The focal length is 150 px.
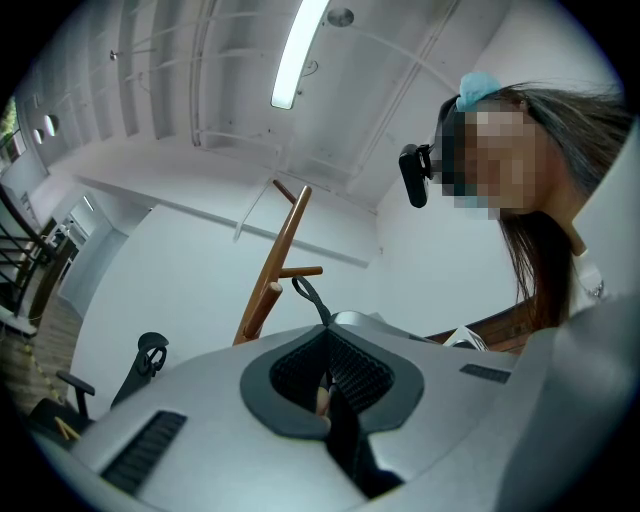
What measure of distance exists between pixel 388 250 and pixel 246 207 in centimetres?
138.8

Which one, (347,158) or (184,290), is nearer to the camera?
(184,290)

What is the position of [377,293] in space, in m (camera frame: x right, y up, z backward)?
(0.484, -0.342, -1.227)

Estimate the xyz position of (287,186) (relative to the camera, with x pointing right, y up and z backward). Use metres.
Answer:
(-0.374, 0.750, -1.571)

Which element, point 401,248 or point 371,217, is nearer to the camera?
point 401,248

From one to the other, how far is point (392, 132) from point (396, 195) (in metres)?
0.658

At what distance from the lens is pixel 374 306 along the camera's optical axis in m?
1.162

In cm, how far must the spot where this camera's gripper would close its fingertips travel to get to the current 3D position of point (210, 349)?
97.8

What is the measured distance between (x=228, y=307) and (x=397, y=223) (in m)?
1.569

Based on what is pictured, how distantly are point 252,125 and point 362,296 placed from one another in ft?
7.398

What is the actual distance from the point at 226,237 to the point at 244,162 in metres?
1.154

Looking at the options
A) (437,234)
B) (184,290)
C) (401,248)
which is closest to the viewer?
(184,290)

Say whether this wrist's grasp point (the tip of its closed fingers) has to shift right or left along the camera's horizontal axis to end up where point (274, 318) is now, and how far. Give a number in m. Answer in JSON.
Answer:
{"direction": "left", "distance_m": 0.304}

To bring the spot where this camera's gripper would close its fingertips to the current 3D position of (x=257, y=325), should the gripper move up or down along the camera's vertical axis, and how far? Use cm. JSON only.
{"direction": "down", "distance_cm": 3.0}

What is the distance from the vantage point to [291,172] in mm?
1701

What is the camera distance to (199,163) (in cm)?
134.8

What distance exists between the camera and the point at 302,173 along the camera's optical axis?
174.6 cm

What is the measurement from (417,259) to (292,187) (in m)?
1.422

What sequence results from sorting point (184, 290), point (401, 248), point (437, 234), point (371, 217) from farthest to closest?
point (371, 217) → point (401, 248) → point (437, 234) → point (184, 290)

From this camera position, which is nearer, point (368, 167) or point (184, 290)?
point (184, 290)

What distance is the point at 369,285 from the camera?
125.1 centimetres

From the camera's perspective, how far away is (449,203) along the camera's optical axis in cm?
85.5

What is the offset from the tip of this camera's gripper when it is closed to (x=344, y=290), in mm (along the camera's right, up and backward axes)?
(176, -238, -1055)

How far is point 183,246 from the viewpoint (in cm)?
89.6

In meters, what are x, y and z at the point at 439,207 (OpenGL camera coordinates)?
(0.886, 0.348, -0.934)

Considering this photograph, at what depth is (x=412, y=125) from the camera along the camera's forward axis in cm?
104.8

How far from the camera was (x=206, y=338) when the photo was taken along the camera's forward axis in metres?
0.683
